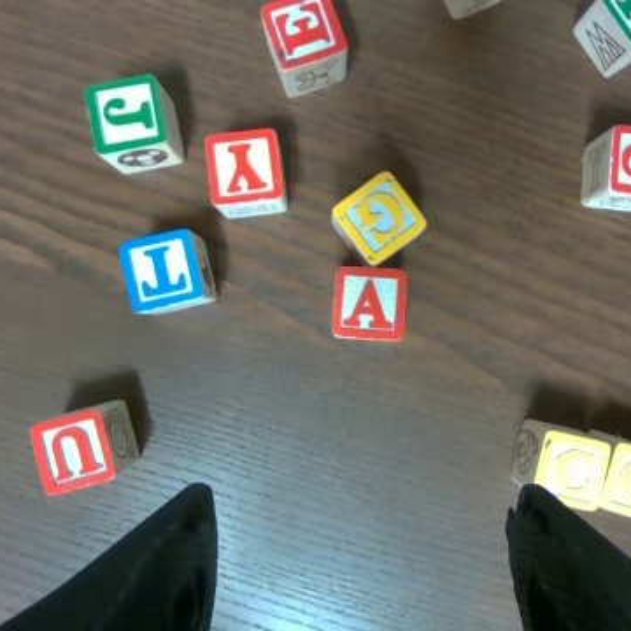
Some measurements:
the yellow-topped cube at (x=377, y=216) width, estimated	3 cm
breadth of the red-lettered cube at (x=244, y=155)	3 cm
viewer distance to the yellow-topped cube at (x=377, y=216)	24 cm
